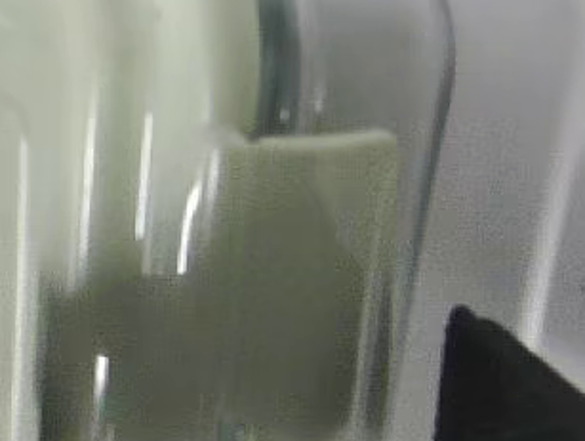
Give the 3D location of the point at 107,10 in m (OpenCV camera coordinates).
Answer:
(-0.020, -0.022, 0.098)

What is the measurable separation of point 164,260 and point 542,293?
5.9 cm

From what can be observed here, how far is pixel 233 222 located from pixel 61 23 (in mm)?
30

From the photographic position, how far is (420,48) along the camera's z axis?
135 mm

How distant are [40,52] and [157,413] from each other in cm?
4.4

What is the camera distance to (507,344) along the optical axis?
10.8 cm

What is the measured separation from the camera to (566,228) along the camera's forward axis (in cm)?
13.0

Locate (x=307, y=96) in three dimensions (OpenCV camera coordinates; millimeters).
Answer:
(2, -13, 99)

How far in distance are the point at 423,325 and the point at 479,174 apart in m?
0.027

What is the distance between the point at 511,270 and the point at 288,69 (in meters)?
0.057

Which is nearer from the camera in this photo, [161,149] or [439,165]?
[161,149]

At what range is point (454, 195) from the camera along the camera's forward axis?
14.3 centimetres

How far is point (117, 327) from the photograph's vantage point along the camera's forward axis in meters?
0.105

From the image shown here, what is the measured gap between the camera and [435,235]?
14.7 cm

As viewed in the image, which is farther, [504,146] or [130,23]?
[504,146]

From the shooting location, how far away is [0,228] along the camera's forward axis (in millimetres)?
123

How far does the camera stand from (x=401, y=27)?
132 millimetres

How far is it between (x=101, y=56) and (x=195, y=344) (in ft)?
0.108

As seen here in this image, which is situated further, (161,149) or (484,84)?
(484,84)

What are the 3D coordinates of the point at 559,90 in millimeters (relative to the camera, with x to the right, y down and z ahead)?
(35, -17, 127)

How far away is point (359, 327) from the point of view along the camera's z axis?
0.112m
